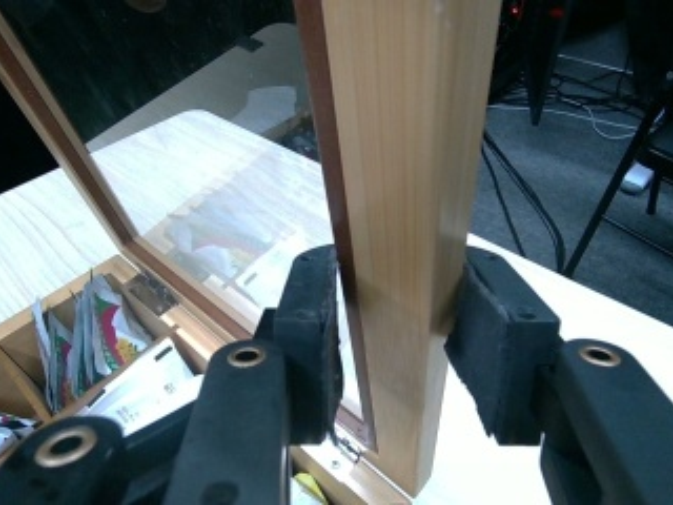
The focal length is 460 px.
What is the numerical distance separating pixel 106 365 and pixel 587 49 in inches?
87.22

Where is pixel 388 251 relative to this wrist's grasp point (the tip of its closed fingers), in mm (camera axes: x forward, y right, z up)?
(-32, -4, 7)

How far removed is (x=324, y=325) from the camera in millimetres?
73

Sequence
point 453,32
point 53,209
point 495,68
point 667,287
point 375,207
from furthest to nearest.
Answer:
point 495,68 → point 667,287 → point 53,209 → point 375,207 → point 453,32

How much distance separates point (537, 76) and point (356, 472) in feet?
5.445

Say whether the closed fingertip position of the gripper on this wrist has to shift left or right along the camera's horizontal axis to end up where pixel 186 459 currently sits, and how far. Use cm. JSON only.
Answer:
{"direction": "left", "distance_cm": 3.0}

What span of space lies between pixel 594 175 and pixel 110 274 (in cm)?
157.1

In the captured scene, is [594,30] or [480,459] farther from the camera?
[594,30]

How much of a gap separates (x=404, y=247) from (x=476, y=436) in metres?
0.240

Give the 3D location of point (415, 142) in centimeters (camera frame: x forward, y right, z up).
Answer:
(6.2, 1.1, 1.5)

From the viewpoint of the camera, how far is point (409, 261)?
0.079m

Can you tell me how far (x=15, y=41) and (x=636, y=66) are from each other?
210.0cm

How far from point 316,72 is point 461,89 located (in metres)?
0.021

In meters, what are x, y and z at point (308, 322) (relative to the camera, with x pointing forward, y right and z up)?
(0.071, -0.004, -0.011)

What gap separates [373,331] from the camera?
0.100m

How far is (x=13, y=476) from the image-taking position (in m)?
0.052

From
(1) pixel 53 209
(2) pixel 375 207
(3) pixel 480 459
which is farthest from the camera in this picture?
(1) pixel 53 209

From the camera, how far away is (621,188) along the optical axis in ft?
4.642

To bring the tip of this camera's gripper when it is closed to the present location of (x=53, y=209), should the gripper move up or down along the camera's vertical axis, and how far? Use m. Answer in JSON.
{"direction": "up", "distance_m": 0.049}

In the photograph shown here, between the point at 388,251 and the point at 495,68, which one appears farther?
the point at 495,68

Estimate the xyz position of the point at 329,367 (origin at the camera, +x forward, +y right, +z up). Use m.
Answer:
(0.077, -0.001, -0.019)

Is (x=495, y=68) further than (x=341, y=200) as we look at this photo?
Yes

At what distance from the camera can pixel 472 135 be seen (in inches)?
2.67

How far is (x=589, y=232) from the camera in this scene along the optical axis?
1.088 m

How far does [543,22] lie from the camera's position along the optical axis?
1633mm

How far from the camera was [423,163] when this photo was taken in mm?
63

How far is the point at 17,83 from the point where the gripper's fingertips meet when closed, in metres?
0.203
